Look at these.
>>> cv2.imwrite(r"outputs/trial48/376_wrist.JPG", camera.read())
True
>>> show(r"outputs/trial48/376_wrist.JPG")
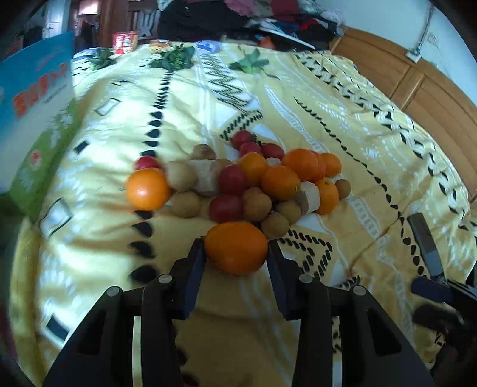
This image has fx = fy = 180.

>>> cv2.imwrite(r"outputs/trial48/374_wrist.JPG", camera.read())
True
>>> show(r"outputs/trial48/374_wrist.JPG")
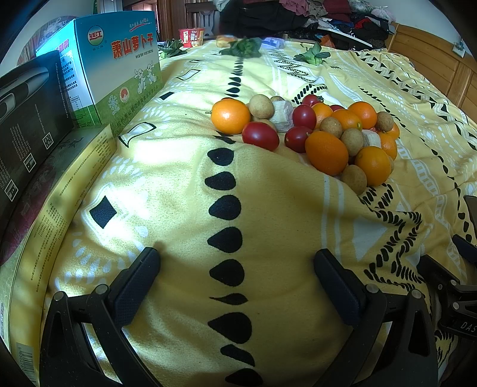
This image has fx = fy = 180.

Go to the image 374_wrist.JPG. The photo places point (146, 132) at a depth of 14.1 cm.
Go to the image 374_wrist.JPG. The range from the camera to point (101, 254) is 8.3 cm.
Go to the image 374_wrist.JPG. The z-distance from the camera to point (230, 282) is 7.5 cm.
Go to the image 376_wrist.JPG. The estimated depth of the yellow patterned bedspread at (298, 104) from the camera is 35.7 cm.
